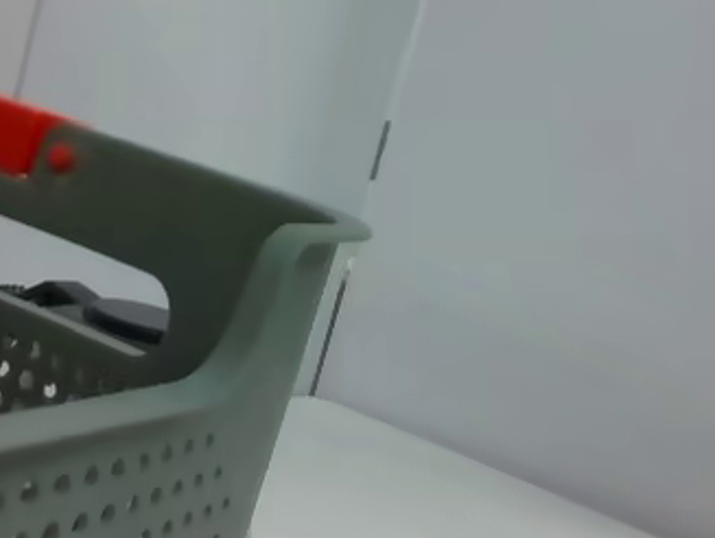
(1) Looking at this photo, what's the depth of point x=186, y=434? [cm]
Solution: 30.2 cm
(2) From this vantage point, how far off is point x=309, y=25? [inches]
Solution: 32.1 in
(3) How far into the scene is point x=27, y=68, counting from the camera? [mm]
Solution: 603 mm
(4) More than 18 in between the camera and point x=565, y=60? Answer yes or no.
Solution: yes
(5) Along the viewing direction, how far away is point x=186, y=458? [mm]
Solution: 308 mm
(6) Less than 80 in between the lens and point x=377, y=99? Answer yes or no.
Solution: yes
